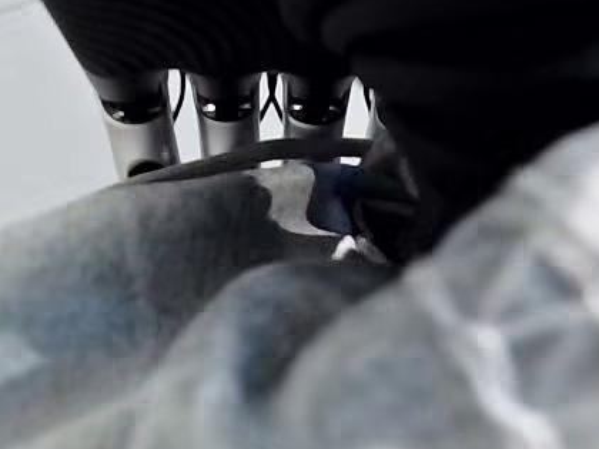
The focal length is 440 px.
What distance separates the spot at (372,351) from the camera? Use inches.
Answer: 3.4
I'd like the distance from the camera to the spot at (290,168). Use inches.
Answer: 5.2
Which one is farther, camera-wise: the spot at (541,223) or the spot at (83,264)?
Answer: spot at (83,264)
